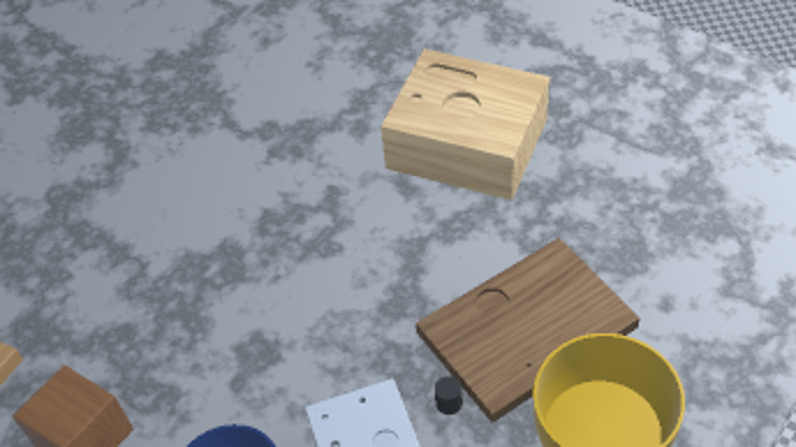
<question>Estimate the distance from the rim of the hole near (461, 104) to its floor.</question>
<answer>0.6 centimeters</answer>
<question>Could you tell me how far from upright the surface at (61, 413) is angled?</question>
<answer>90°</answer>
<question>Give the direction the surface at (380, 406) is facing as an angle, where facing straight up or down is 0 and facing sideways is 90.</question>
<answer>0°</answer>
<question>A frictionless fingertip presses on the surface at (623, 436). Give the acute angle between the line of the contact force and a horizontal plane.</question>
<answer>90°</answer>
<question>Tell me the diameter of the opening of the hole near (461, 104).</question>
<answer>3.4 centimeters</answer>
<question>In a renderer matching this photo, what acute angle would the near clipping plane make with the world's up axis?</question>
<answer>50°</answer>
